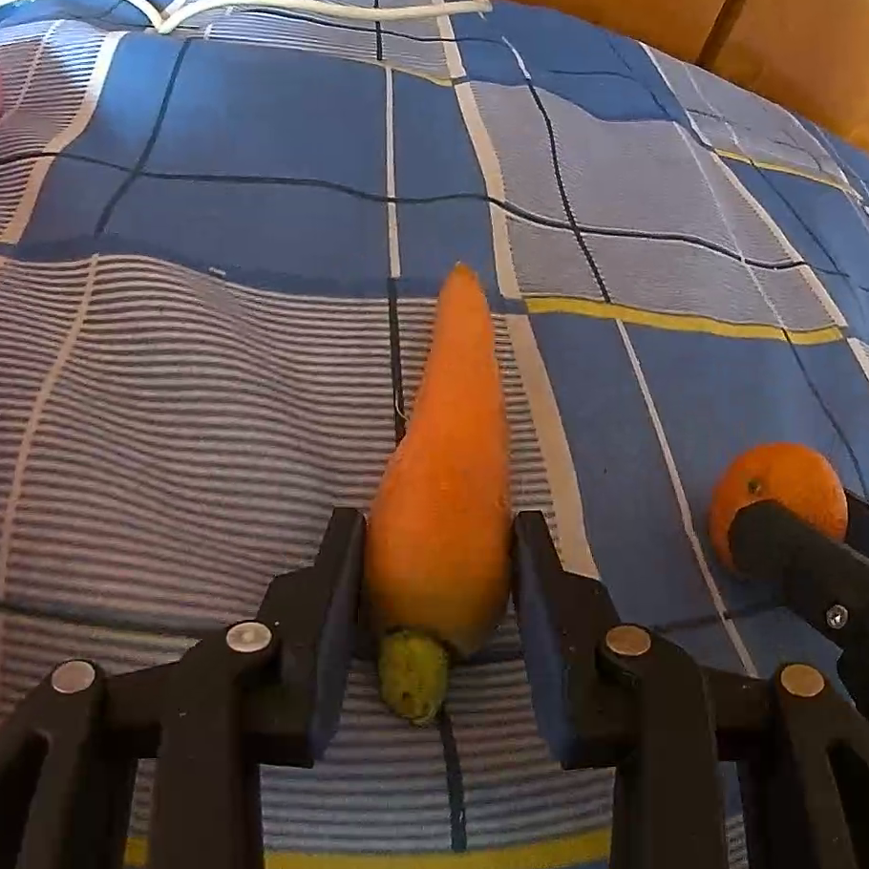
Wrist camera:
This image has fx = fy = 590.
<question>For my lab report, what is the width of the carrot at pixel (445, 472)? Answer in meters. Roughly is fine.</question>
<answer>0.03m wide.</answer>
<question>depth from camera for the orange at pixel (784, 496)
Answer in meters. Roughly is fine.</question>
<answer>It's about 0.12m away.</answer>
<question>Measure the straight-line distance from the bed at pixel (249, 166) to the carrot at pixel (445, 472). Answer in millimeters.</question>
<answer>That's roughly 147mm.</answer>
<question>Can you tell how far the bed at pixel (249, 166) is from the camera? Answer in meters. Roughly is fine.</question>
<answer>0.20m.</answer>
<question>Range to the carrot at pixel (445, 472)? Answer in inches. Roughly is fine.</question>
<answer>Estimated at 5in.</answer>
